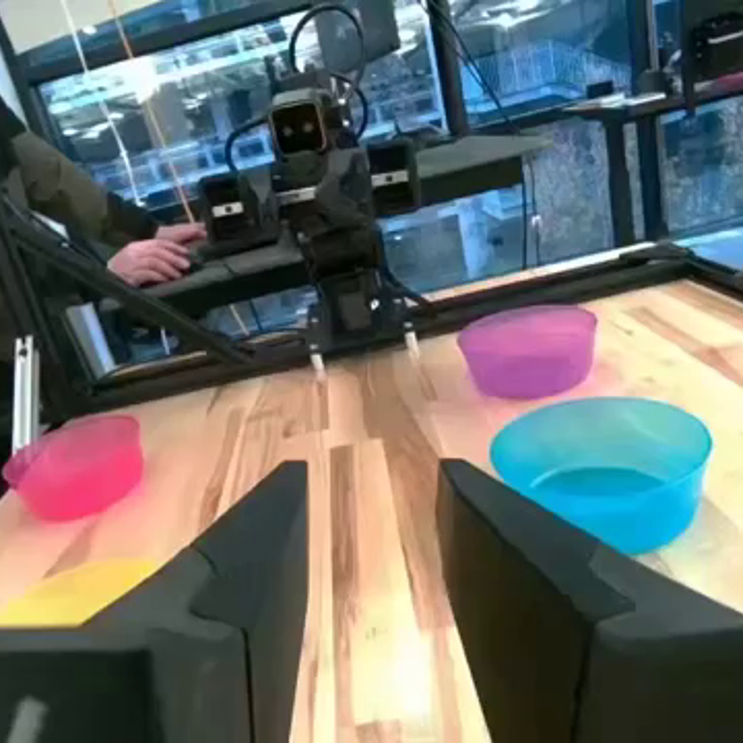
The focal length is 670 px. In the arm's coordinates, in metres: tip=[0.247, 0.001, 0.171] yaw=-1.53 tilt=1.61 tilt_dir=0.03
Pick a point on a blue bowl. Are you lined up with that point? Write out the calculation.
Blue bowl: at (605, 455)
Spot straight below the gripper: below the image
Gap right in the image ~ 0.141 m
Gap up in the image ~ 0.297 m
Image right, in the arm's axes = (cos(yaw), sin(yaw)) = (cos(-1.53), sin(-1.53)) = (0.041, -0.999)
Image up, in the arm's axes = (-sin(yaw), cos(yaw)) = (0.999, 0.041)
Move = gap right * image right + gap up * image up = 0.141 * (0.041, -0.999) + 0.297 * (0.999, 0.041) = (0.302, -0.129) m
Goal = tip + move = (0.247, 0.001) + (0.302, -0.129) = (0.549, -0.128) m
Distance to move = sqrt(0.302**2 + (-0.129)**2) = 0.328 m
Lined up (within 0.02 m)? 0.328 >= 0.02, so no
